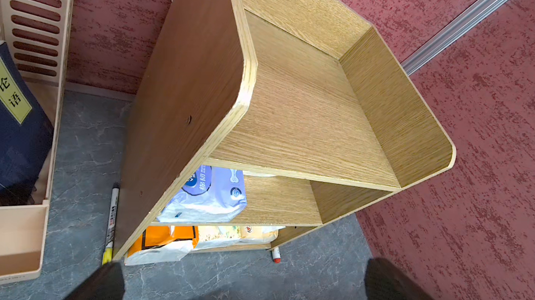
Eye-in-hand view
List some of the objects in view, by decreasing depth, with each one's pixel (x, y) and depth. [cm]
- wooden shelf: [275, 201]; 42.3 cm
- yellow marker pen: [107, 256]; 39.5 cm
- wooden shelf: [304, 119]; 31.1 cm
- white plastic package: [212, 194]; 29.9 cm

